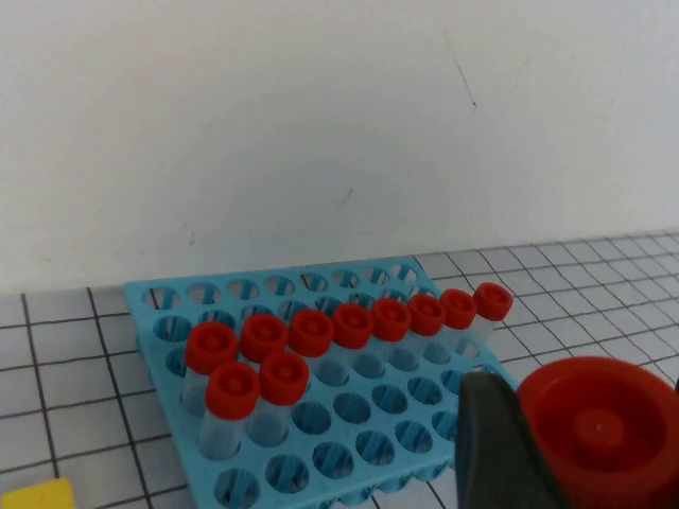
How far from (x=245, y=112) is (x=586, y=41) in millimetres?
364

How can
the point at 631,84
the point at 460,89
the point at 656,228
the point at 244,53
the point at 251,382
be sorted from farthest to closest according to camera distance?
the point at 656,228 > the point at 631,84 > the point at 460,89 > the point at 244,53 > the point at 251,382

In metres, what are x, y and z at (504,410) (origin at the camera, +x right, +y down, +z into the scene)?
(0.024, 0.022, 0.098)

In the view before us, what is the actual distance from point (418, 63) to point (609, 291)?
43.4cm

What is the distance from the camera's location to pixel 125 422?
0.473 meters

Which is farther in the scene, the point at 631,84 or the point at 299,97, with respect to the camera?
the point at 631,84

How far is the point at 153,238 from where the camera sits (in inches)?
21.99

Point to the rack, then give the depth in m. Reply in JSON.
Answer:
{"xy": [319, 419], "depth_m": 0.436}

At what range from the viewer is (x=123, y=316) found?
1.836 ft

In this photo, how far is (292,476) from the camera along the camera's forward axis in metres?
0.405

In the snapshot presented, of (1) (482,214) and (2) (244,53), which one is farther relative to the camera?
(1) (482,214)

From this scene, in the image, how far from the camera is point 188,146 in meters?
0.520

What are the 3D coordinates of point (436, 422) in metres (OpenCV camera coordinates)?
(0.069, 0.117, 0.470)

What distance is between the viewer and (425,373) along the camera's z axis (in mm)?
483

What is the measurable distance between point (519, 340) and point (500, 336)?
0.021 metres

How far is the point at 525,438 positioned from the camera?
90mm

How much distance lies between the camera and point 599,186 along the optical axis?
32.87 inches

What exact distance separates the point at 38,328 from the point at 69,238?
3.01 inches
